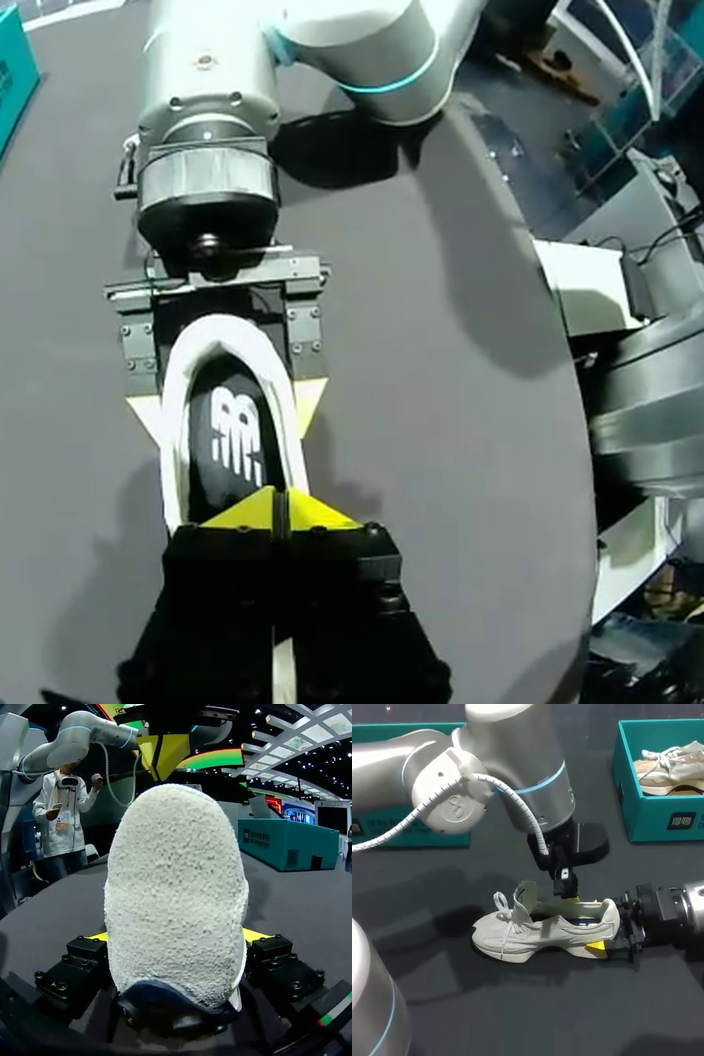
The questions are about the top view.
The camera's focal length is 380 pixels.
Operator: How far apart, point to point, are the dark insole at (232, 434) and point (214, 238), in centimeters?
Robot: 11.4 cm
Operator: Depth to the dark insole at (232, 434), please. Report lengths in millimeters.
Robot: 214 mm
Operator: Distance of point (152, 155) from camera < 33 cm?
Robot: yes
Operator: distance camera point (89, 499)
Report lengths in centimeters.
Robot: 21.2 cm
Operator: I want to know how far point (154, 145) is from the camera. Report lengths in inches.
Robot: 7.7 in
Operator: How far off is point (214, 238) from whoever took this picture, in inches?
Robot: 6.3 in
